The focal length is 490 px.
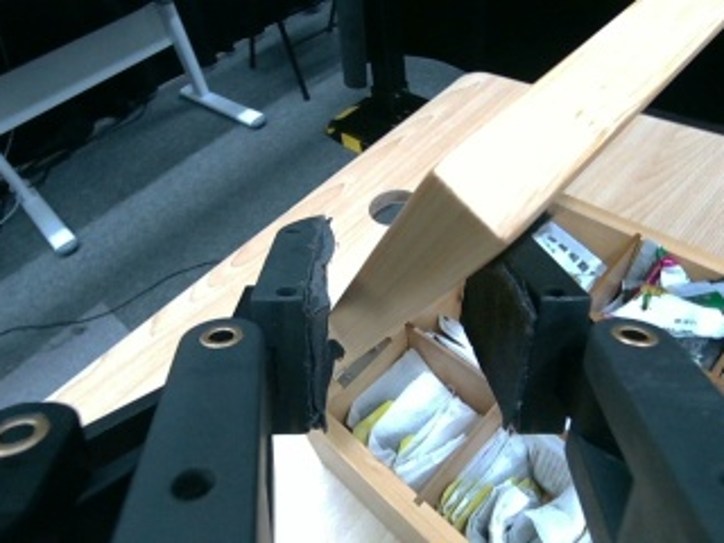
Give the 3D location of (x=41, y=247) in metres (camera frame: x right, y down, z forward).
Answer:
(-1.017, -0.075, 1.543)

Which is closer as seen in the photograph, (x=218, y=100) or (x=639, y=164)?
(x=639, y=164)

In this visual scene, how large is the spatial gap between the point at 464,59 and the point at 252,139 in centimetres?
84.0

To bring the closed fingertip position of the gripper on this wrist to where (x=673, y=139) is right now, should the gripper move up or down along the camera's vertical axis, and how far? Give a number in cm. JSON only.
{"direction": "up", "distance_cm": 13.3}

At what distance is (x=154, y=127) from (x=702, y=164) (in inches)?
76.45

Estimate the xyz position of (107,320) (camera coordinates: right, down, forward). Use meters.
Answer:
(-0.682, 0.131, 1.307)

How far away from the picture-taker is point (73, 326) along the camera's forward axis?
1307 mm

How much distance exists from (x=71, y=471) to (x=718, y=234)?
1.512 feet

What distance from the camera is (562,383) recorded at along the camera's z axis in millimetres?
81

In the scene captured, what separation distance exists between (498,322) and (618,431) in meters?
0.03

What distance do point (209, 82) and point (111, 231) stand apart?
0.92 metres

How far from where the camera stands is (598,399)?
6.7 centimetres

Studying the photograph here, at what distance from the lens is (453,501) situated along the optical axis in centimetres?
23.4

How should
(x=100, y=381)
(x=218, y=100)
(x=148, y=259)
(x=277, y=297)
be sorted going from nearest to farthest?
(x=277, y=297) → (x=100, y=381) → (x=148, y=259) → (x=218, y=100)

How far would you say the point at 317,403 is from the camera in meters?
0.09

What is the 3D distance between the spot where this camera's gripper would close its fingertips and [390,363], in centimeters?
18.1

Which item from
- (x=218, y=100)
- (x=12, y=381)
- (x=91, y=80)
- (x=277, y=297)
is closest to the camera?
(x=277, y=297)

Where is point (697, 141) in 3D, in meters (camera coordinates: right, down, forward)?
(0.318, -0.123, 0.459)

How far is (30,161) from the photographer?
1829 mm

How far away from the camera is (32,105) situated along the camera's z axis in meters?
1.60

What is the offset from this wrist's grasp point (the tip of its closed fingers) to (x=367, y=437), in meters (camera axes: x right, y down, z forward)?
(-0.008, 0.086, 0.159)

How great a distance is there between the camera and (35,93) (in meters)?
1.60

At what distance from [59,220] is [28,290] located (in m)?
0.30

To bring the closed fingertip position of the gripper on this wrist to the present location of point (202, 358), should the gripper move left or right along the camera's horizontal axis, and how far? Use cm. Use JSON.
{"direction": "left", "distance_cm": 3.3}

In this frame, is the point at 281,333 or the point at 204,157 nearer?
the point at 281,333

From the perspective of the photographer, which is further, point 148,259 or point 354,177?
point 148,259

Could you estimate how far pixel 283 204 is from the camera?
152.0 centimetres
